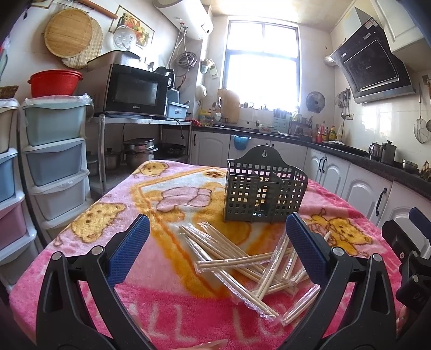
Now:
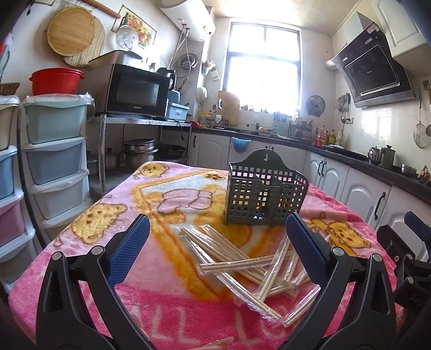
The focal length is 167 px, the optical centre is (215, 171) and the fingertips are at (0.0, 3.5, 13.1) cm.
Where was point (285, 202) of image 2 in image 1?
[284, 198]
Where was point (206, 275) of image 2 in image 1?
[203, 273]
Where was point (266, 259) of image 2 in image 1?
[265, 257]
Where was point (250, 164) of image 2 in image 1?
[248, 161]
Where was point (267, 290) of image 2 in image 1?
[266, 288]
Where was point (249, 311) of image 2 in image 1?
[246, 309]
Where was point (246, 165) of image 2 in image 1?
[245, 162]
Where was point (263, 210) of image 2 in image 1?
[263, 207]
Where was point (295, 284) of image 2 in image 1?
[294, 282]
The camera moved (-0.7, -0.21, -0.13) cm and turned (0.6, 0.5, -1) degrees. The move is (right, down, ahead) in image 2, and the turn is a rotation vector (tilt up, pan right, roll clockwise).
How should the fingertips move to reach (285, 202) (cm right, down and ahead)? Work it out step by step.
In image 1: (284, 198)
Lens distortion: small
Corrected for the turn = (284, 198) rotated by (-0.6, -0.5, 1) degrees = (282, 201)
Shift in x = 282 - 285 = -3 px, too small to triangulate
Depth ≈ 33.2 cm
Right of the camera ≈ 15.1 cm
Down from the camera ≈ 6.6 cm
Offset = (right, down, depth) - fingertips = (15.1, 6.6, 33.2) - (0.0, 3.5, 13.1) = (15.1, 3.1, 20.1) cm
Would the fingertips close on that exact spot? no
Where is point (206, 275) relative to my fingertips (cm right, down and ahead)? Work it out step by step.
In image 1: (203, 273)
Lens distortion: too large to triangulate
Depth ≈ 20.2 cm
Right of the camera ≈ -1.2 cm
Down from the camera ≈ 14.7 cm
Offset = (right, down, depth) - fingertips = (-1.2, 14.7, 20.2) - (0.0, 3.5, 13.1) = (-1.2, 11.2, 7.1) cm
Would the fingertips close on that exact spot? no
